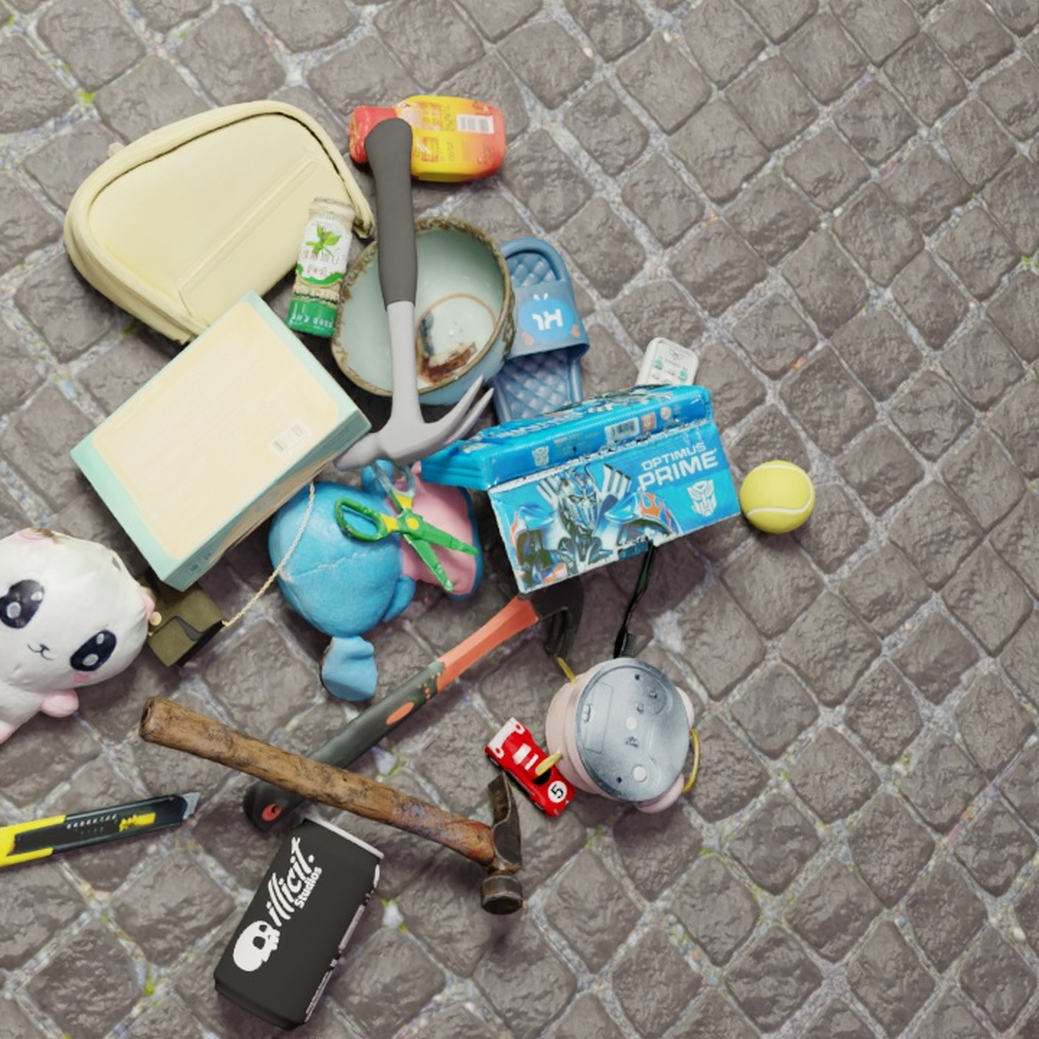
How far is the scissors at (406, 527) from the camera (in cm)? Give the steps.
Opposite edges: (362, 487), (480, 554)
Real size across the line of sight ≈ 10.6 cm
Size in the image = √((480 - 362)² + (554 - 487)²) = 136 px
Focal length ≈ 1320 px
Depth = focal length × real size / size in the image = 1320 × 10.6 / 136 = 102.9 cm
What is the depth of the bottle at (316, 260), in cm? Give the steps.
Opposite edges: (336, 201), (307, 333)
Real size across the line of sight ≈ 11.0 cm
Size in the image = √((336 - 307)² + (333 - 201)²) = 135 px
Depth = focal length × real size / size in the image = 1320 × 11.0 / 135 = 107.6 cm
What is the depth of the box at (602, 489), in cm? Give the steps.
Opposite edges: (430, 481), (707, 390)
Real size across the line of sight ≈ 23.8 cm
Size in the image = √((707 - 430)² + (481 - 390)²) = 292 px
Depth = focal length × real size / size in the image = 1320 × 23.8 / 292 = 107.6 cm
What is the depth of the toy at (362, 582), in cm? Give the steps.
Opposite edges: (282, 505), (370, 699)
Real size across the line of sight ≈ 17.3 cm
Size in the image = √((370 - 282)² + (699 - 505)²) = 213 px
Depth = focal length × real size / size in the image = 1320 × 17.3 / 213 = 107.2 cm
